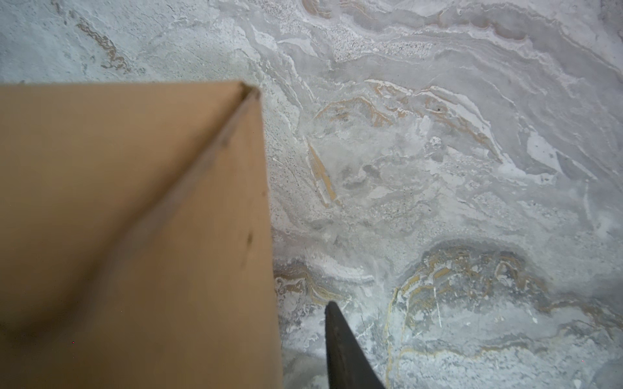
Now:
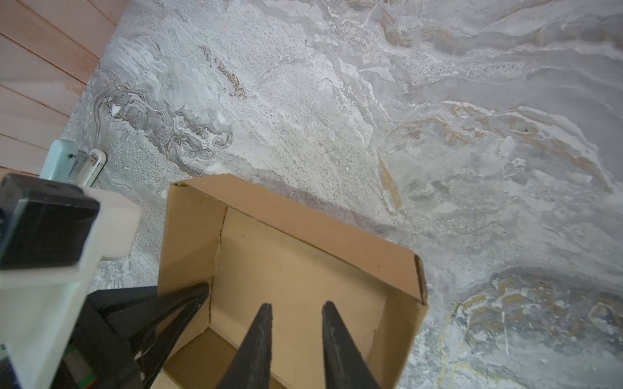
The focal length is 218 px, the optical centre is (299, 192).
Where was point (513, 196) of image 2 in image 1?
[433, 174]
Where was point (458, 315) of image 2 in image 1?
[399, 300]
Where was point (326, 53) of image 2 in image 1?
[236, 18]
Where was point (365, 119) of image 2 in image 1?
[289, 99]
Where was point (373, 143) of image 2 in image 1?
[301, 128]
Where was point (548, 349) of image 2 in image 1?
[470, 312]
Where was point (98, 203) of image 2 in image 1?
moved
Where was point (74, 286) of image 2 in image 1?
out of view
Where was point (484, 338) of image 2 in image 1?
[421, 317]
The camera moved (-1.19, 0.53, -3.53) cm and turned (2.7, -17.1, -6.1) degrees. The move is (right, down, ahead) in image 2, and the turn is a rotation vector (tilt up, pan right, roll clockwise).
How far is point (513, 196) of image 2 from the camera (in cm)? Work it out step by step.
Same point in image 1: (433, 174)
Lens distortion: small
With the camera's turn undone = (433, 174) rotated by (-2.7, 17.1, 6.1) degrees = (548, 203)
Disparity in x = 548 - 513 = 35 px
Pixels from centre = 548 - 299 = 249 px
Depth = (focal length × move right - pixels from centre × move ahead) / disparity = (218 × (-1.19) - 249 × (-3.53)) / 35 = (-259.42 - (-878.97)) / 35 = 619.55 / 35 = 17.7 cm
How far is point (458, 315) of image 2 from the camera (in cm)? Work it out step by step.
Same point in image 1: (399, 300)
Lens distortion: small, but non-square pixels can throw off triangulation
Depth by eye ≈ 16.9 cm
